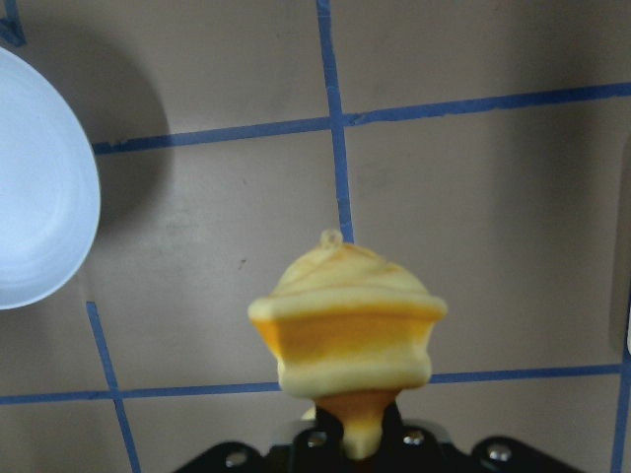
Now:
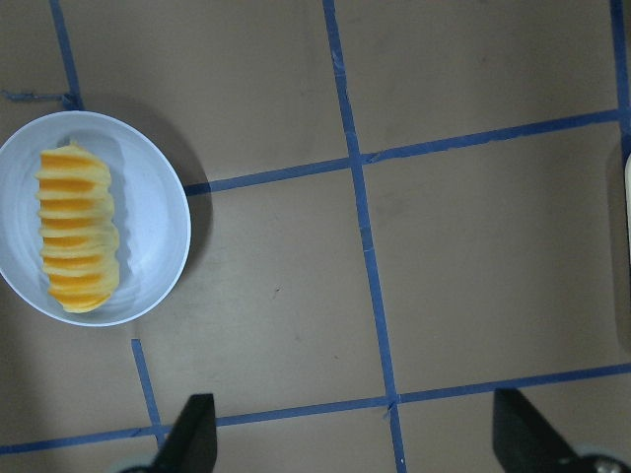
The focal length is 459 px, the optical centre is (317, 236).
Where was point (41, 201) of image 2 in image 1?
out of view
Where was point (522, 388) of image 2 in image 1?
[499, 381]
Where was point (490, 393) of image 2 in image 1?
[465, 382]
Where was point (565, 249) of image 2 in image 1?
[565, 238]
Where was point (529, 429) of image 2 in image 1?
on the gripper
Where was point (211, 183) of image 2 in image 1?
[172, 136]
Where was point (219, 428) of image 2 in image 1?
[181, 398]
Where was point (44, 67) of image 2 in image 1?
out of view
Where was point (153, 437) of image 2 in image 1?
[111, 400]
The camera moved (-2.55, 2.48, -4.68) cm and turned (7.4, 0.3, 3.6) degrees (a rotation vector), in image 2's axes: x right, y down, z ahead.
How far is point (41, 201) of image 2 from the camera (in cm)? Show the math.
Match in image 1: out of view, so can't triangulate
Estimated depth ≈ 39.7 cm
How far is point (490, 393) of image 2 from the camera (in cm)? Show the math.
Match in image 1: (465, 382)
Lens distortion: small
Without the rotation = (465, 382) rotated by (-7.4, -0.3, -3.6) degrees = (481, 440)
Disparity in y = 440 − 393 = 47 px
Pixels from centre = 440 − 236 = 204 px
Depth = (focal length × move down − pixels from centre × move ahead) / disparity = (459 × 2.48 − 204 × (-4.68)) / 47 = (1138.32 − (-954.72)) / 47 = 2093.04 / 47 = 44.5 cm
